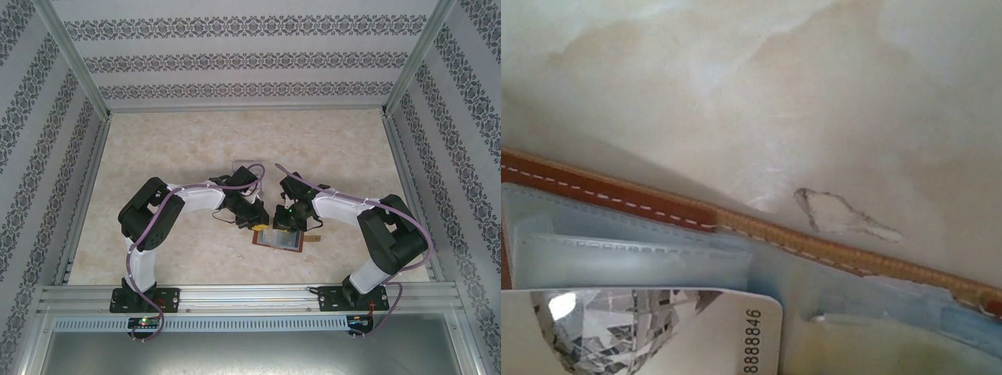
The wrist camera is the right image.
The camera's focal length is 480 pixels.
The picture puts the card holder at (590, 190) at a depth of 0.090 metres.
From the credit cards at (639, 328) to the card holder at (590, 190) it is 0.027 metres.
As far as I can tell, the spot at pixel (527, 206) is 0.096 metres from the camera.
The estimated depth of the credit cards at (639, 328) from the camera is 0.084 metres.
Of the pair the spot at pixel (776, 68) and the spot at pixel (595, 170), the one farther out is the spot at pixel (595, 170).
